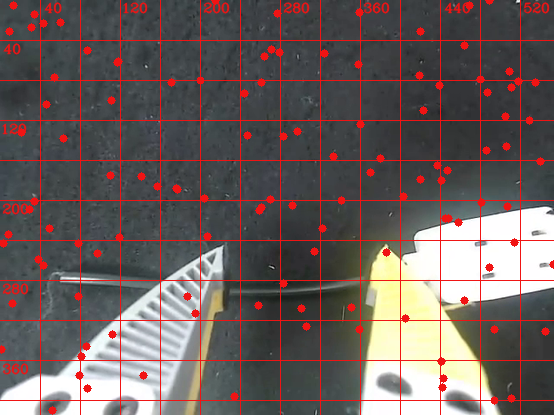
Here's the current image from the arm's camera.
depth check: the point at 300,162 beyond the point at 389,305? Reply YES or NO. YES
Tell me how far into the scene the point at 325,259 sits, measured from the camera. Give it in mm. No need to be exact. ~153 mm
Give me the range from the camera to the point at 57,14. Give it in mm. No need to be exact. ~157 mm
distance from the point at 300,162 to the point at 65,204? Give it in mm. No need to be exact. ~92 mm
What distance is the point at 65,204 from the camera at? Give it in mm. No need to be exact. ~150 mm
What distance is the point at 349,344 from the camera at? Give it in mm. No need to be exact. ~151 mm
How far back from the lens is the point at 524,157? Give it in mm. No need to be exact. ~163 mm
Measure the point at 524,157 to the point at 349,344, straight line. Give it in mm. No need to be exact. ~105 mm
